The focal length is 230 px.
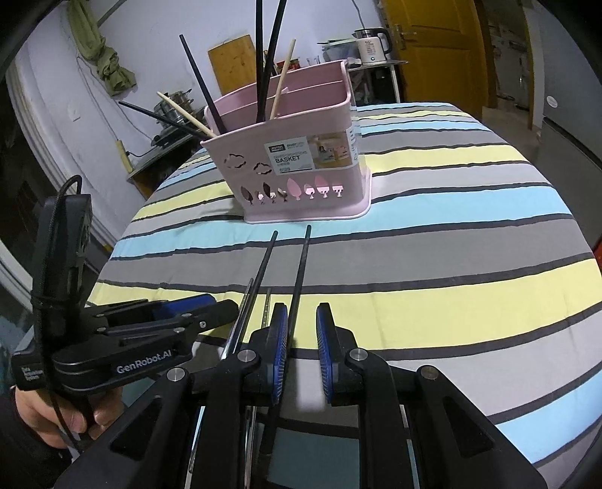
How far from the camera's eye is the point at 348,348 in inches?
3.28

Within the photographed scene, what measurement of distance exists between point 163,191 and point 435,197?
515 mm

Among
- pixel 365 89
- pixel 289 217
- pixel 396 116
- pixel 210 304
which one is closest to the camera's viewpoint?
pixel 210 304

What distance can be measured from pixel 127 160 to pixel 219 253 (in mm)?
1392

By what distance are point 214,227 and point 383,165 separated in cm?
22.5

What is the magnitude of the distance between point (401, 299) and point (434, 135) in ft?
0.89

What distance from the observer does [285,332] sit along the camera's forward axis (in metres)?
0.10

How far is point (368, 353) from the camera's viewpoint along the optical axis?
7.7cm

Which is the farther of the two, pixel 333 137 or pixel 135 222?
pixel 135 222

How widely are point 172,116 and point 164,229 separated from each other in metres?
1.20

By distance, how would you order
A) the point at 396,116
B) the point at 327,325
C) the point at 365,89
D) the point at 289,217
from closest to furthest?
the point at 327,325 < the point at 289,217 < the point at 396,116 < the point at 365,89

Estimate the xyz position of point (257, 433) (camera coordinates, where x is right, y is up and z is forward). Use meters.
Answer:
(-0.028, -0.121, 0.119)

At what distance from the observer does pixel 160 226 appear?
0.34m

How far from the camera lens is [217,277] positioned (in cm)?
22.1

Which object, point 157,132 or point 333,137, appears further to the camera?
point 157,132

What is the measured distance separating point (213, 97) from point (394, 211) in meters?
1.66

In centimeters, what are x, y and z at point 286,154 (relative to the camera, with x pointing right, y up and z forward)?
(-1.1, 8.3, 18.4)

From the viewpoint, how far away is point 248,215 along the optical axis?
260mm

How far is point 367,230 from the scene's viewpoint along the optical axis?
20.0 centimetres

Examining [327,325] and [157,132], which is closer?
[327,325]

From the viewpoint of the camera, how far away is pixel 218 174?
0.38 m

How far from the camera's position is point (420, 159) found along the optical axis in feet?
0.79

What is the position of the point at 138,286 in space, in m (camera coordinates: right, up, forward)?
(-0.221, -0.047, 0.261)
